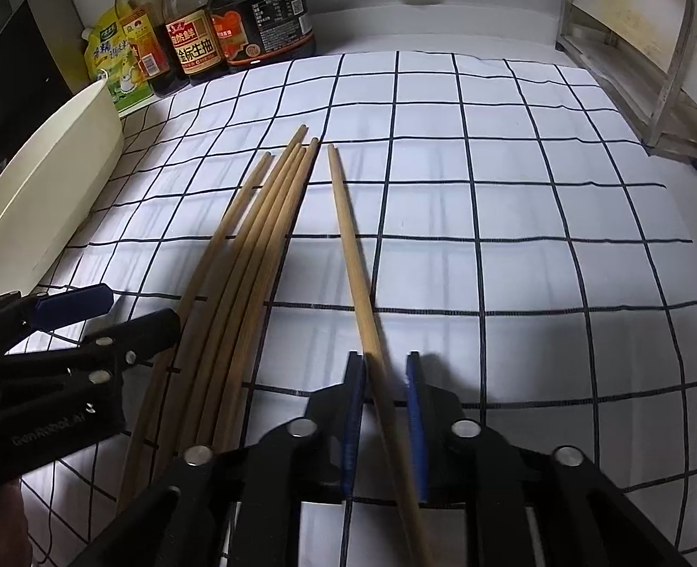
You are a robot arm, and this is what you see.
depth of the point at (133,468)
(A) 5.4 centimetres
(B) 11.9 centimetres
(B)
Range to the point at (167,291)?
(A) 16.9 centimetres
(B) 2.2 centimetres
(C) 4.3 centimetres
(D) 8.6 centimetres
(A)
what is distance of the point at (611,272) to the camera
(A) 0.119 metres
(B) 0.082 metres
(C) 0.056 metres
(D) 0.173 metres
(A)
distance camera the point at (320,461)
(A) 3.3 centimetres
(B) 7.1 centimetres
(B)
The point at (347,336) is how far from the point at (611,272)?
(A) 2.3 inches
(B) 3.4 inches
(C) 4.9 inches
(C)
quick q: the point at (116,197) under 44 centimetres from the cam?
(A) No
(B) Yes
(B)
